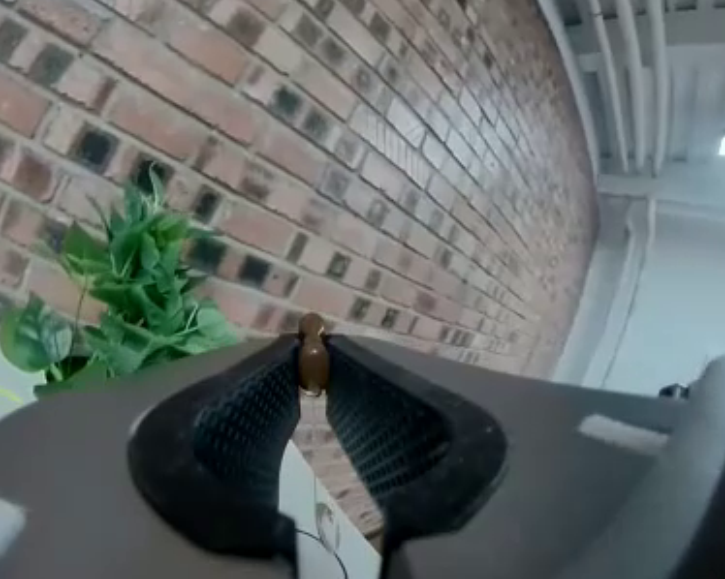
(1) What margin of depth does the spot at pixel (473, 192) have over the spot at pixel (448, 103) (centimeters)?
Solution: 16.6
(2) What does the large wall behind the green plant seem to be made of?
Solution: Reddish brick
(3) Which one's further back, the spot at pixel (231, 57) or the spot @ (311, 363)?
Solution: spot at pixel (231, 57)
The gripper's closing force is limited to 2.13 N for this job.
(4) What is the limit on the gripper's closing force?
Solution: 2.13 N
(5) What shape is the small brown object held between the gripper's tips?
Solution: Rounded, with a narrower neck
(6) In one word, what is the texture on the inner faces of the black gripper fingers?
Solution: Ridged
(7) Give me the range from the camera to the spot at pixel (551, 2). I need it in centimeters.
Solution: 87.5
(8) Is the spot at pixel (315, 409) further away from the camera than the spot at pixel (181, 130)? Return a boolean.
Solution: True
